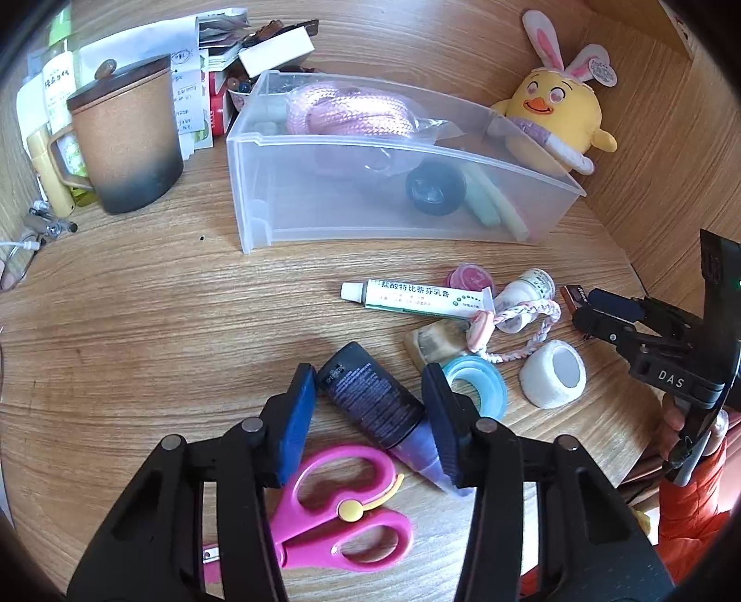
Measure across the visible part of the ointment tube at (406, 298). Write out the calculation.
Real size ~ 8.5 cm
Endpoints: (340, 293), (493, 305)
Apparent size = sqrt((493 - 340)**2 + (305 - 293)**2) = 153 px
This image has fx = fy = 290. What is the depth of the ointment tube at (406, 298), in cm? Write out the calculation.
Depth = focal length * real size / apparent size = 290 * 8.5 / 153 = 16.1 cm
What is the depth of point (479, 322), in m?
0.131
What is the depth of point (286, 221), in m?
0.156
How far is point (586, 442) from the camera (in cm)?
13.1
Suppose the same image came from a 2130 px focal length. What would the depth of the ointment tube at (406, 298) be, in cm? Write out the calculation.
Depth = focal length * real size / apparent size = 2130 * 8.5 / 153 = 118.3 cm
